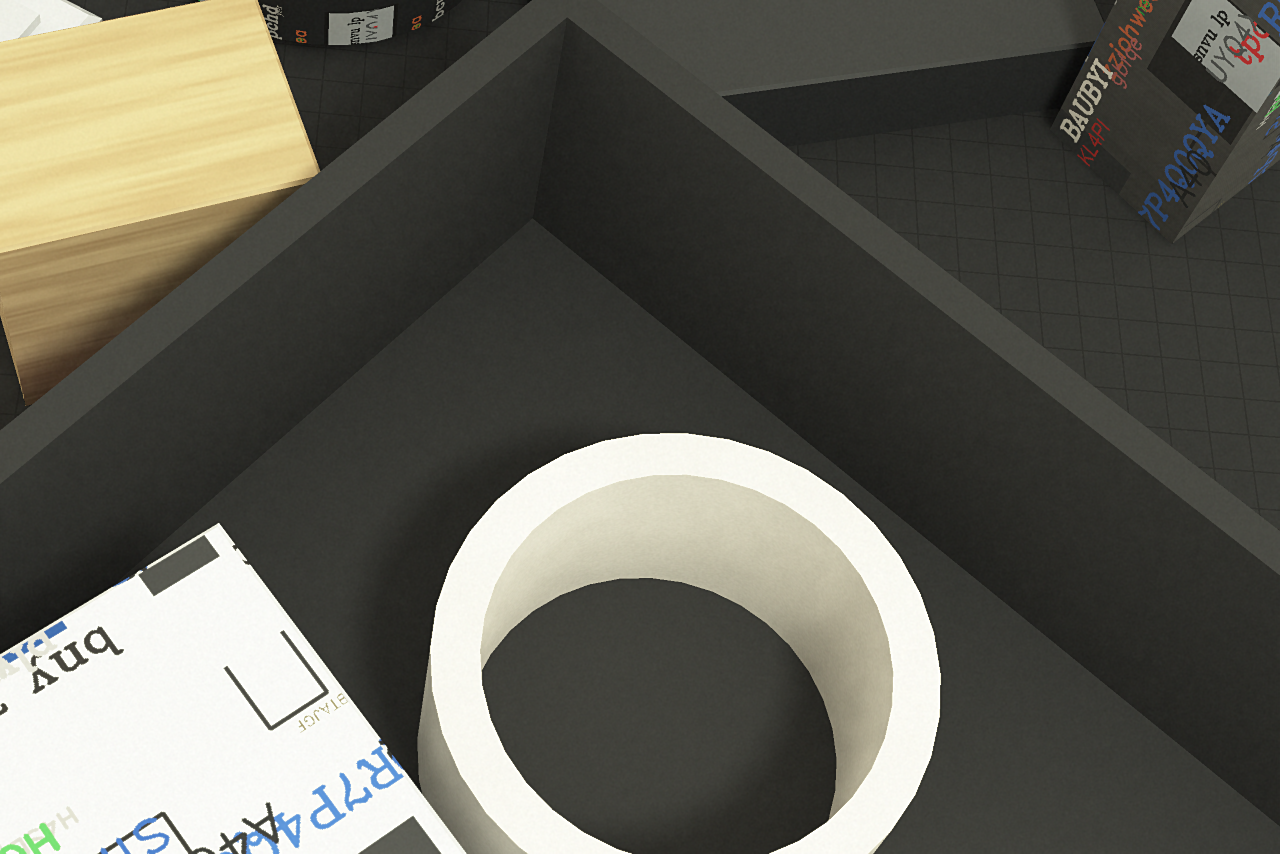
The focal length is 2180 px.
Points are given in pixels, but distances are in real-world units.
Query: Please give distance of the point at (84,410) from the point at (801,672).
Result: 15.8 centimetres
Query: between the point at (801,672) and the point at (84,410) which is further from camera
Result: the point at (801,672)
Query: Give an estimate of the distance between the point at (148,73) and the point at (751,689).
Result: 17.3 centimetres
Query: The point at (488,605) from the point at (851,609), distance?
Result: 7.2 centimetres
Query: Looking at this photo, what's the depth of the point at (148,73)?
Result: 42.9 centimetres
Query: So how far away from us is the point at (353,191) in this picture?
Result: 40.4 centimetres
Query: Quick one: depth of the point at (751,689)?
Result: 44.6 centimetres
